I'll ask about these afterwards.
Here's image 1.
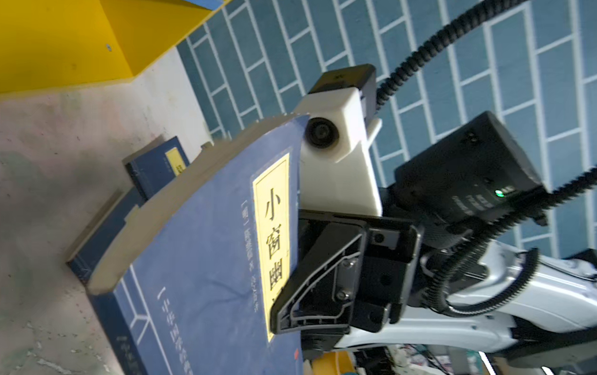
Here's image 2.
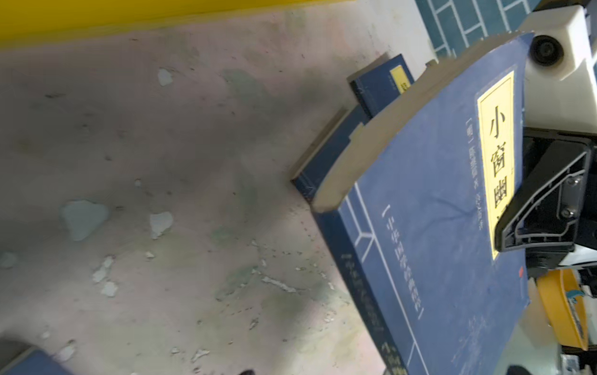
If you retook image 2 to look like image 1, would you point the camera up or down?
up
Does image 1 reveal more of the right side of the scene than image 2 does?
yes
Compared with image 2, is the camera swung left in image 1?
no
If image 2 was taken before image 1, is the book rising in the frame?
no
